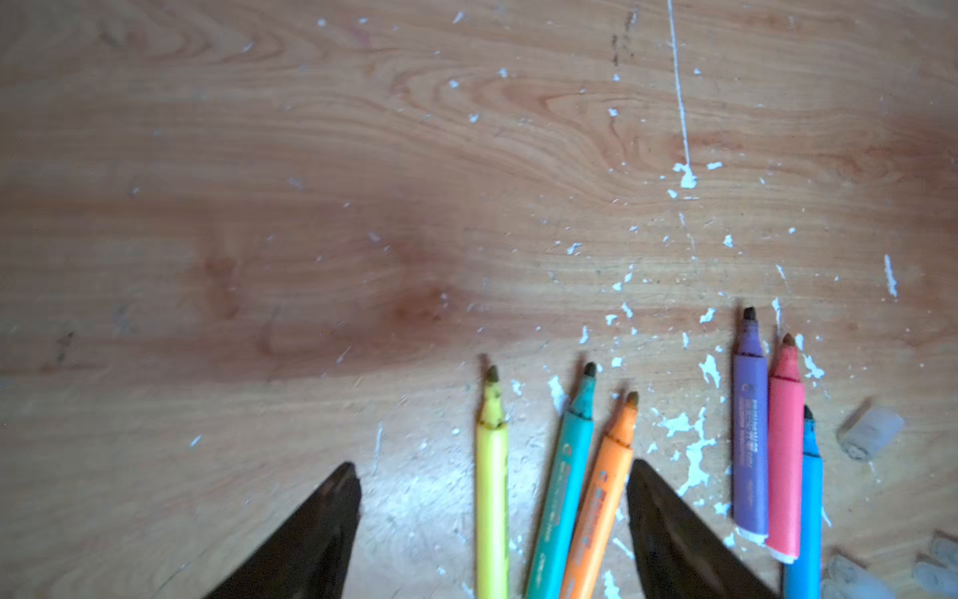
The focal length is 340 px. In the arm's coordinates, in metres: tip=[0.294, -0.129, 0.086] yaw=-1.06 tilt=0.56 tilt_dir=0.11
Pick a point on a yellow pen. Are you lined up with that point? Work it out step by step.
Yellow pen: pixel (490, 429)
Going straight down, the gripper lands at: (447, 406)
Gap right in the picture ≈ 0.018 m
Gap up in the picture ≈ -0.008 m
Picture right, in the arm's axes = (cos(yaw), sin(yaw)) = (cos(-1.06), sin(-1.06)) = (0.489, -0.872)
Picture up, in the arm's axes = (-sin(yaw), cos(yaw)) = (0.872, 0.489)
Move = gap right × picture right + gap up × picture up = 0.018 × (0.489, -0.872) + (-0.008) × (0.872, 0.489) = (0.002, -0.020) m
Goal = tip + move = (0.294, -0.129) + (0.002, -0.020) = (0.296, -0.149) m
Length of the move = √(0.002² + (-0.020)²) = 0.02010 m
Lined up (within 0.02 m)? 0.02010 ≥ 0.02, so no
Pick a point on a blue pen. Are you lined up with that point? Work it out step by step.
Blue pen: pixel (550, 554)
Going straight down, the gripper lands at: (447, 406)
Gap right in the picture ≈ 0.048 m
Gap up in the picture ≈ -0.067 m
Picture right, in the arm's axes = (cos(yaw), sin(yaw)) = (cos(-1.06), sin(-1.06)) = (0.489, -0.872)
Picture up, in the arm's axes = (-sin(yaw), cos(yaw)) = (0.872, 0.489)
Move = gap right × picture right + gap up × picture up = 0.048 × (0.489, -0.872) + (-0.067) × (0.872, 0.489) = (-0.035, -0.075) m
Goal = tip + move = (0.294, -0.129) + (-0.035, -0.075) = (0.259, -0.204) m
Length of the move = √((-0.035)² + (-0.075)²) = 0.083 m
Lined up (within 0.02 m)? 0.083 ≥ 0.02, so no
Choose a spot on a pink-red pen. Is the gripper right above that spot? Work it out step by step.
Pink-red pen: pixel (786, 390)
Going straight down, the gripper lands at: (447, 406)
Gap right in the picture ≈ 0.198 m
Gap up in the picture ≈ -0.001 m
Picture right, in the arm's axes = (cos(yaw), sin(yaw)) = (cos(-1.06), sin(-1.06)) = (0.489, -0.872)
Picture up, in the arm's axes = (-sin(yaw), cos(yaw)) = (0.872, 0.489)
Move = gap right × picture right + gap up × picture up = 0.198 × (0.489, -0.872) + (-0.001) × (0.872, 0.489) = (0.096, -0.173) m
Goal = tip + move = (0.294, -0.129) + (0.096, -0.173) = (0.390, -0.302) m
Length of the move = √(0.096² + (-0.173)²) = 0.198 m
Lined up (within 0.02 m)? 0.198 ≥ 0.02, so no
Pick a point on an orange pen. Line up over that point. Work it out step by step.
Orange pen: pixel (613, 460)
Going straight down, the gripper lands at: (447, 406)
Gap right in the picture ≈ 0.083 m
Gap up in the picture ≈ -0.028 m
Picture right, in the arm's axes = (cos(yaw), sin(yaw)) = (cos(-1.06), sin(-1.06)) = (0.489, -0.872)
Picture up, in the arm's axes = (-sin(yaw), cos(yaw)) = (0.872, 0.489)
Move = gap right × picture right + gap up × picture up = 0.083 × (0.489, -0.872) + (-0.028) × (0.872, 0.489) = (0.016, -0.086) m
Goal = tip + move = (0.294, -0.129) + (0.016, -0.086) = (0.310, -0.215) m
Length of the move = √(0.016² + (-0.086)²) = 0.087 m
Already lined up (within 0.02 m)? 0.087 ≥ 0.02, so no
